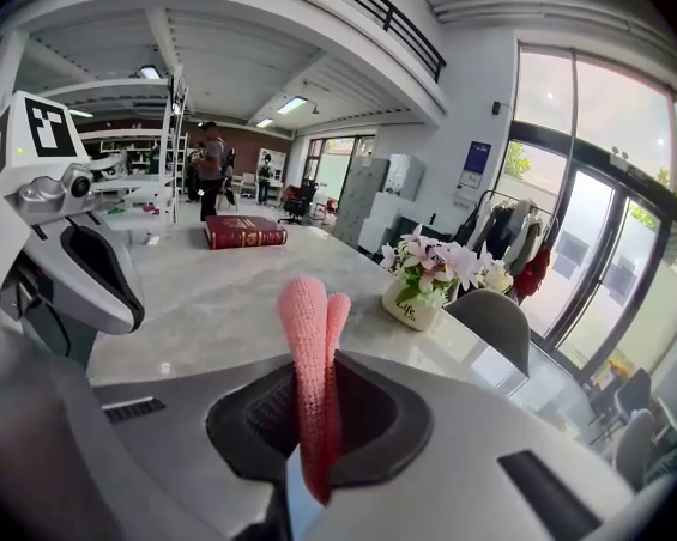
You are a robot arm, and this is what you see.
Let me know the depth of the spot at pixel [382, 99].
242.1 centimetres, roughly.
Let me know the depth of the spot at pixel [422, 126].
247.0 centimetres, roughly.
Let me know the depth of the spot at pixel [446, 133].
220.2 centimetres, roughly.
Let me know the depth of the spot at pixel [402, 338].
32.5 centimetres, roughly.
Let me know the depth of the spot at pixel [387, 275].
56.3 centimetres, roughly.
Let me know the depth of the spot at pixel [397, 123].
278.6 centimetres, roughly.
